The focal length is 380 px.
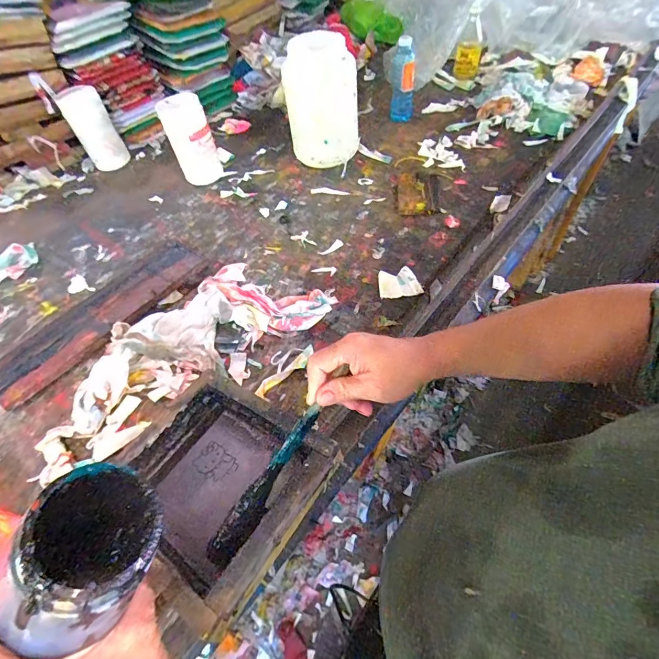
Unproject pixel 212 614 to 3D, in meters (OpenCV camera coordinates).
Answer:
(-0.112, 0.273, 0.366)

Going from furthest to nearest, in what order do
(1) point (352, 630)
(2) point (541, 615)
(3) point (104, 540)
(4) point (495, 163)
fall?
(1) point (352, 630), (4) point (495, 163), (3) point (104, 540), (2) point (541, 615)

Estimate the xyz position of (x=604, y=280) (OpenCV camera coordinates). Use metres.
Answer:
(1.653, -0.295, 2.298)

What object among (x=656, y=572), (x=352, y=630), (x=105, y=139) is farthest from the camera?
(x=352, y=630)

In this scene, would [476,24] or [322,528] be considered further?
[322,528]

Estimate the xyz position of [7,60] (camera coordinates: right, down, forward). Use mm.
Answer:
(-802, -669, 950)

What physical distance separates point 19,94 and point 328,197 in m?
0.817

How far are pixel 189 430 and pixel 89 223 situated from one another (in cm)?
66.6

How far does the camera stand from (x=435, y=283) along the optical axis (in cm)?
72.4

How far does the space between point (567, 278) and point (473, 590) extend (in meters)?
2.310

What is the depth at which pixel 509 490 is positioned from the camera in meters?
0.319

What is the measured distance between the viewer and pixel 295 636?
1191 millimetres

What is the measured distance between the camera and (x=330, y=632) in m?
1.206

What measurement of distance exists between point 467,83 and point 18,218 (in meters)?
1.298

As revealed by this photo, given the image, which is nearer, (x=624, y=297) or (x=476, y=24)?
(x=624, y=297)

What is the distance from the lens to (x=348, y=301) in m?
0.695

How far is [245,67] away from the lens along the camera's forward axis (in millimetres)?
1248

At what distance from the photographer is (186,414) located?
55.5 centimetres

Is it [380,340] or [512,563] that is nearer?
[512,563]

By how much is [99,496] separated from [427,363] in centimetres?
30.5

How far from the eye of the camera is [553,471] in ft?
0.964

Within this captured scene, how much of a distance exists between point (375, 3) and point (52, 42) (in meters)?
0.984

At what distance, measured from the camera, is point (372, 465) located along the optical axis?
4.748ft
